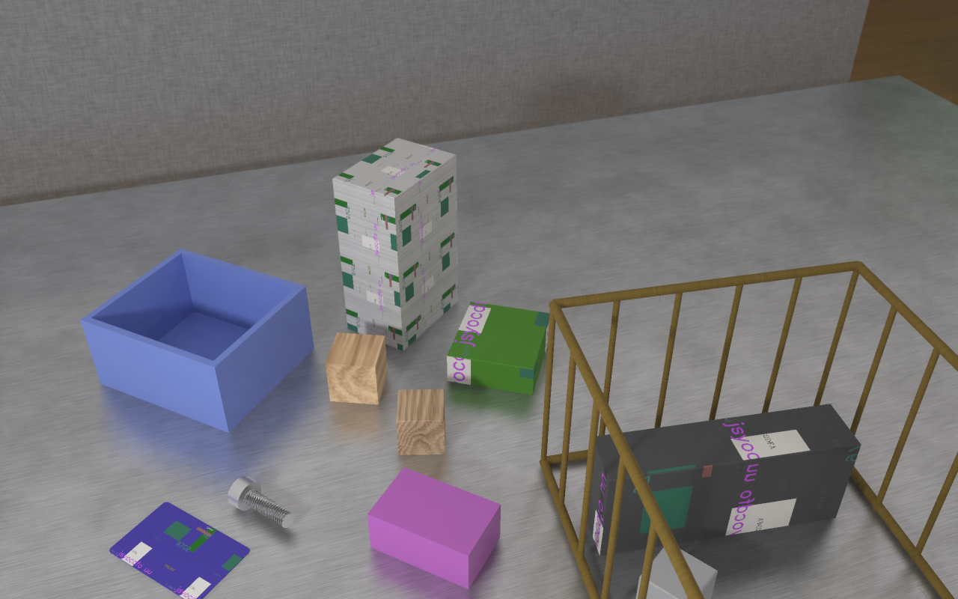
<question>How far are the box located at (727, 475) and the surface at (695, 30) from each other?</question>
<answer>~90.5 cm</answer>
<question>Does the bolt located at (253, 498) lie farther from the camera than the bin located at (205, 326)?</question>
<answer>no</answer>
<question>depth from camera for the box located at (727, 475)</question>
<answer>~60.7 cm</answer>
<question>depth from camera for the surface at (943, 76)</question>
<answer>~296.8 cm</answer>
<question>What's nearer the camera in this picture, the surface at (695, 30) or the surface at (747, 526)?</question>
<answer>the surface at (747, 526)</answer>
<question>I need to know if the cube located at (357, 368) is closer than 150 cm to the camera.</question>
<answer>yes</answer>
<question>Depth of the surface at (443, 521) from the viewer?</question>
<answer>~61.2 cm</answer>
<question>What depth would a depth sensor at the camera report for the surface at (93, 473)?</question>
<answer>~69.4 cm</answer>
